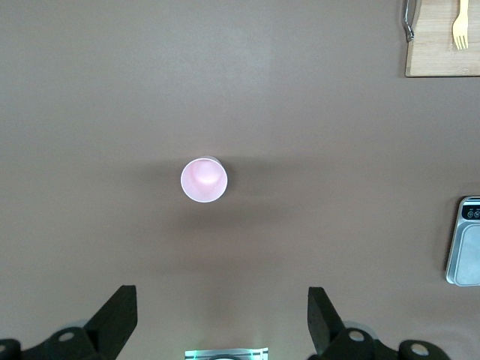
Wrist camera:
Input: Is the gripper currently to the right of the pink cup, so that it must move left?
1: Yes 2: No
Output: 1
Input: Still short of the pink cup after the jaws advance 1 m straight ahead?
1: Yes 2: No
Output: 2
Input: you need to point at the pink cup - up or down in your camera picture?
1: up 2: down
Output: 1
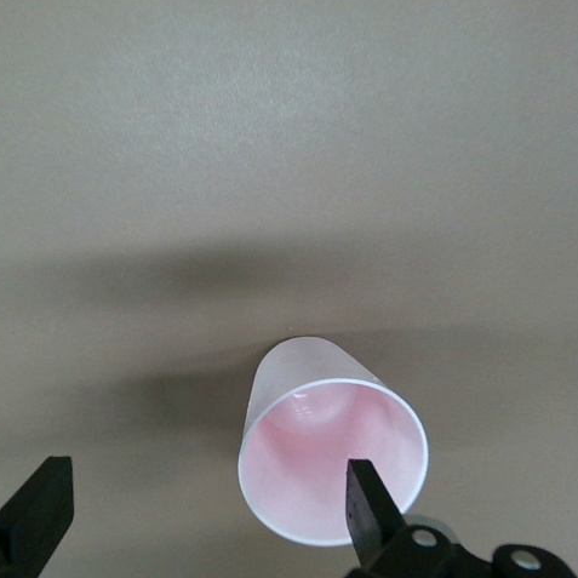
Input: Is the gripper currently to the right of the pink cup, so that it must move left?
1: No 2: Yes
Output: 1
Input: Still short of the pink cup after the jaws advance 0.05 m straight ahead?
1: Yes 2: No
Output: 1
